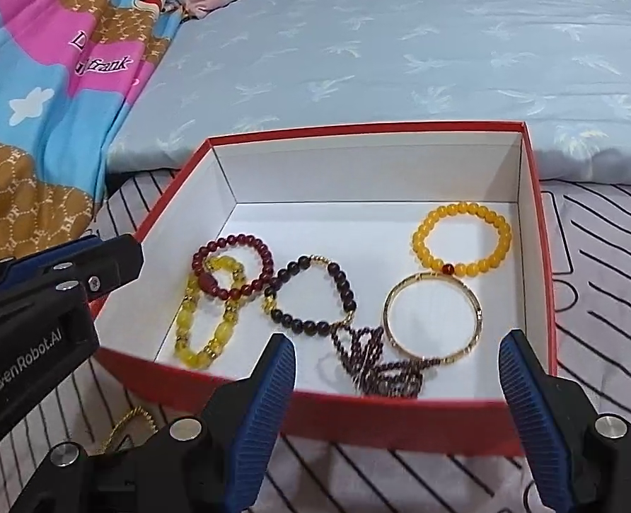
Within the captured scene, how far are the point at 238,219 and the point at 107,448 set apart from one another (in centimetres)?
19.8

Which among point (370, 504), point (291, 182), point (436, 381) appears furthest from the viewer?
point (291, 182)

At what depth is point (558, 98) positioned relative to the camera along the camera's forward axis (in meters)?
0.30

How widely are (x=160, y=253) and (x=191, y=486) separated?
22.6 cm

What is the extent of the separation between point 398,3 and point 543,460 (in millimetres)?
630

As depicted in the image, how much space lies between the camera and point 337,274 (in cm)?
27.1

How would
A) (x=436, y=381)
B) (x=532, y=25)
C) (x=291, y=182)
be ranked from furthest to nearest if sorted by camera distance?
(x=532, y=25)
(x=291, y=182)
(x=436, y=381)

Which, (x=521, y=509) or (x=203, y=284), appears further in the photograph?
(x=203, y=284)

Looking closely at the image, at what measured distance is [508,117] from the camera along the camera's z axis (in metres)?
0.30

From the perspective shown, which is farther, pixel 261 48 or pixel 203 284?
pixel 261 48

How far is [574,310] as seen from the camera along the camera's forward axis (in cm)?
21.3

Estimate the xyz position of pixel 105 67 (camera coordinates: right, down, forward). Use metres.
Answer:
(-0.302, -0.249, 0.517)

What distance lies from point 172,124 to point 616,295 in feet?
1.35

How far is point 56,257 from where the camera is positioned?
0.14 m

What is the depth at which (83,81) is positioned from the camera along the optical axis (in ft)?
1.62

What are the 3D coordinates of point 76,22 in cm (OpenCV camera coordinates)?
(-37.0, -32.7, 51.0)

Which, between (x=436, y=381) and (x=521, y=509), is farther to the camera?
(x=436, y=381)

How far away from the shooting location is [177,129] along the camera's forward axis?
1.340 feet

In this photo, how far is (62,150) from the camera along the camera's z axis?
0.43 m

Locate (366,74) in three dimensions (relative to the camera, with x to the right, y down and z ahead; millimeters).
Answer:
(44, -174, 394)

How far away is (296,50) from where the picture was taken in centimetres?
48.1

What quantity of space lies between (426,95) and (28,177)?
16.64 inches

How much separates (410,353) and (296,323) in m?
0.07
